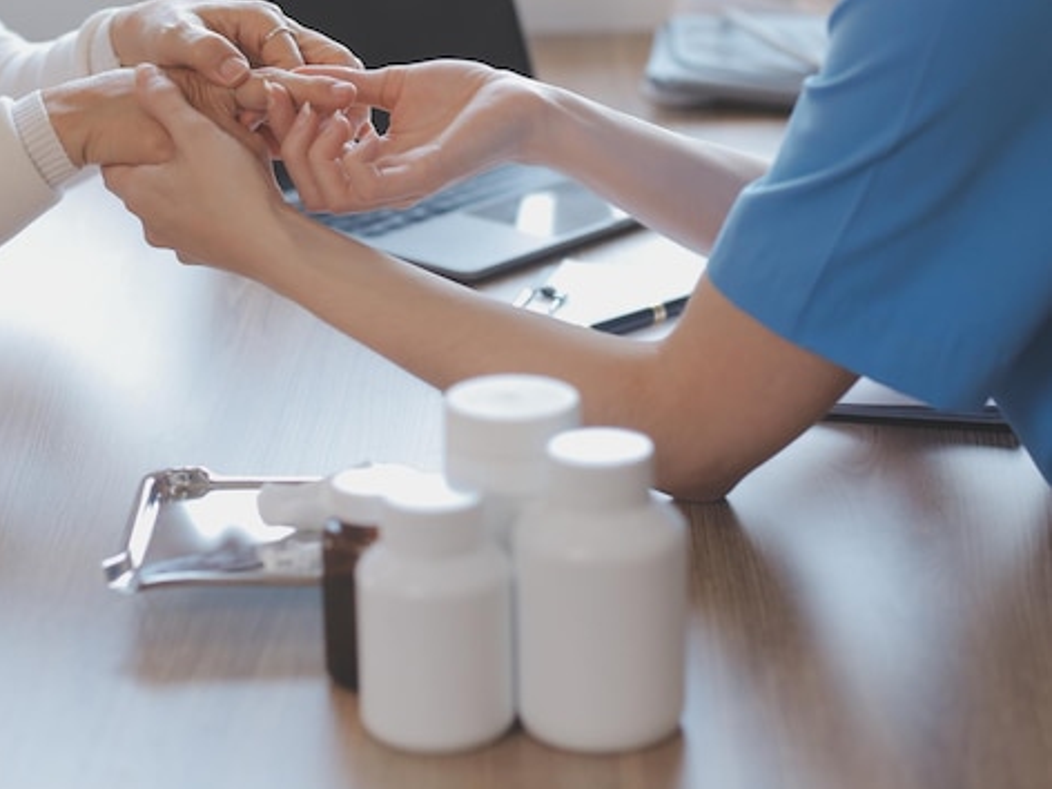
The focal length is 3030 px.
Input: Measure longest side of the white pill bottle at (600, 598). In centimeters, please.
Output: 10.8cm
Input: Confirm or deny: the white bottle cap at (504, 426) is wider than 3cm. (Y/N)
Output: Y
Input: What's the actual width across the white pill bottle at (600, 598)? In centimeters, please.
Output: 5.7cm
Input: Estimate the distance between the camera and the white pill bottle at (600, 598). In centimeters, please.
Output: 100.7cm
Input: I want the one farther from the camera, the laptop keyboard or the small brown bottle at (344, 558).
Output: The laptop keyboard
